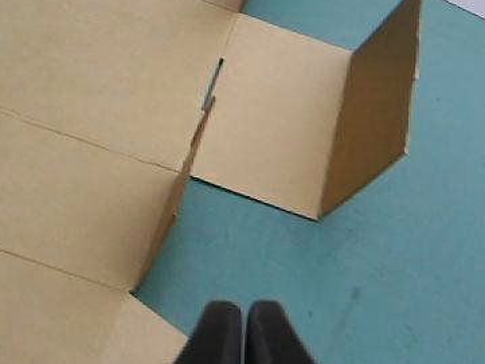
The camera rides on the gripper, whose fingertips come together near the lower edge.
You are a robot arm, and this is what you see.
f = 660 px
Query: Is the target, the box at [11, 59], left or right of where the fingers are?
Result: Left
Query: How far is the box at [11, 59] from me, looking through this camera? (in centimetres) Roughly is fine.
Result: 50 cm
